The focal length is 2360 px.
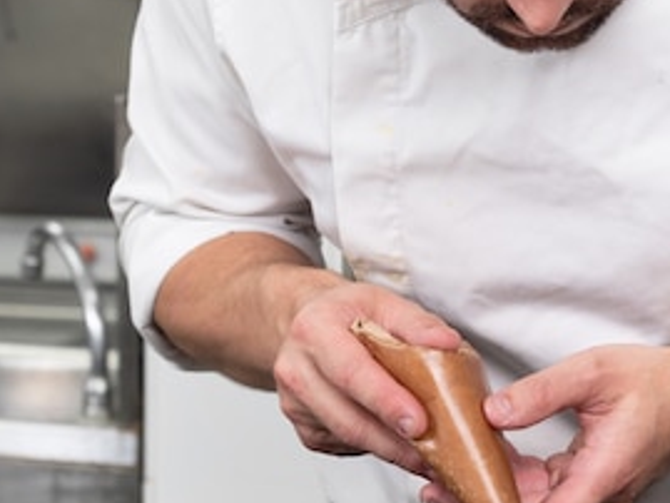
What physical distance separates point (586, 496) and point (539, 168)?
33 cm

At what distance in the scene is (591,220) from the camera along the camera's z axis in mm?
1739

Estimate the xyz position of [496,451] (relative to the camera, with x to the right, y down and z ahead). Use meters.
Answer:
(0.10, 0.13, 1.48)

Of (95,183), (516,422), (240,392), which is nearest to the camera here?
(516,422)

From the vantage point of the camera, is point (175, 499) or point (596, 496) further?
point (175, 499)

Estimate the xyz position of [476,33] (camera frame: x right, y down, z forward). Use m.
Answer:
(0.10, -0.16, 1.73)

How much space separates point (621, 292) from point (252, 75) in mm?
331

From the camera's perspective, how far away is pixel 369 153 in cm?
178

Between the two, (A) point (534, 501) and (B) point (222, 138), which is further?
(B) point (222, 138)

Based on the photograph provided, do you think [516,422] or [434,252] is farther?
[434,252]

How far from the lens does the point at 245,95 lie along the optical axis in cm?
187

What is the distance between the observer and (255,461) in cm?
266

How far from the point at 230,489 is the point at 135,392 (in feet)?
1.07

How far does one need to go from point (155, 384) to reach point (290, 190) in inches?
31.8

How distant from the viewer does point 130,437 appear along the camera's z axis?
2.92 m

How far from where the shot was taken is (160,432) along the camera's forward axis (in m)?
2.72

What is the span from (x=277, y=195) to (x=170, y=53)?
0.15 m

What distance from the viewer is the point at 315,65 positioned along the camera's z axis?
5.91 ft

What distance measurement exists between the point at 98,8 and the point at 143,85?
7.64 ft

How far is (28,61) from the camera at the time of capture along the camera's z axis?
4.33 meters

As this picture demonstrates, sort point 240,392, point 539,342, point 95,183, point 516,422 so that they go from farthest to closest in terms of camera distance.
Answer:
point 95,183 > point 240,392 > point 539,342 > point 516,422

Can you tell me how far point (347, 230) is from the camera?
1818 mm

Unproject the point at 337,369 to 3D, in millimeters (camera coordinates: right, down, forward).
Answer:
(2, 77, 1541)
